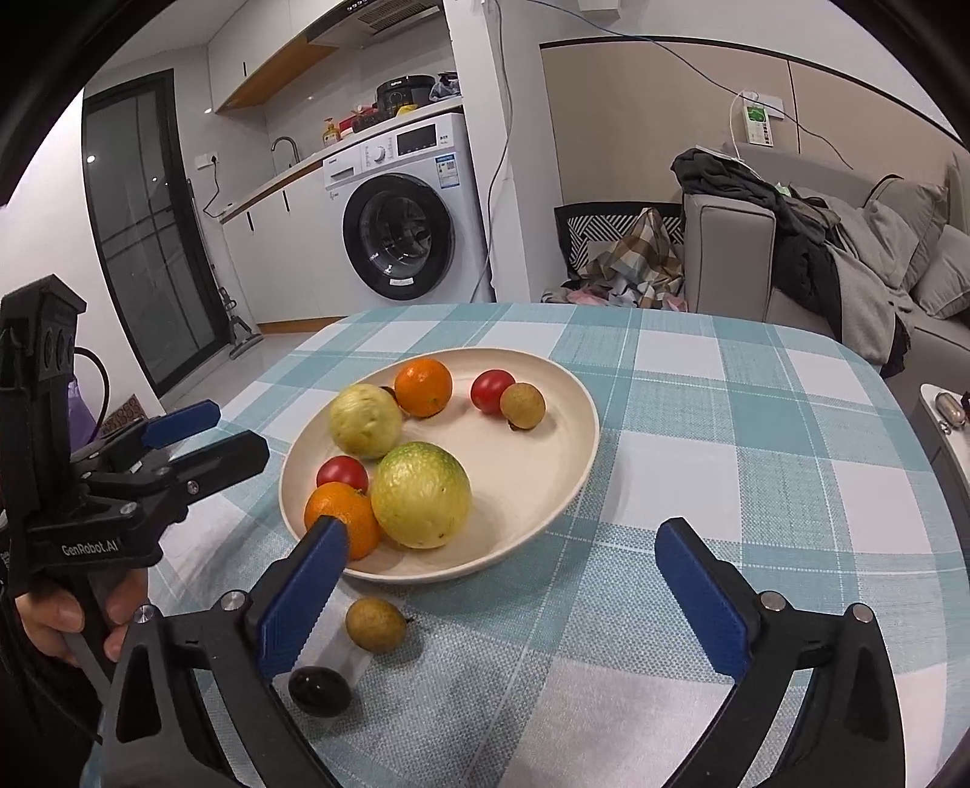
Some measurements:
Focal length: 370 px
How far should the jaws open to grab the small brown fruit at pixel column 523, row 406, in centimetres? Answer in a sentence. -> I'd estimate 2.6 centimetres.
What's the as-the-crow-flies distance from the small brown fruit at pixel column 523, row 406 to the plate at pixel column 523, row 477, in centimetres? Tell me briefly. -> Best guess: 4.4 centimetres.
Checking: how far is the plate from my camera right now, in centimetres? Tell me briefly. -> About 20.8 centimetres.
